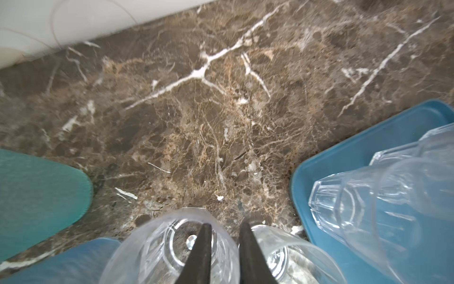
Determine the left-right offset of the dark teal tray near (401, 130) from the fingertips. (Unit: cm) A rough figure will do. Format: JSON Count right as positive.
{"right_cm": 24}
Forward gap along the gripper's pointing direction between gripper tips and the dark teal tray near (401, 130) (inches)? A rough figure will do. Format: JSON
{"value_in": 5}
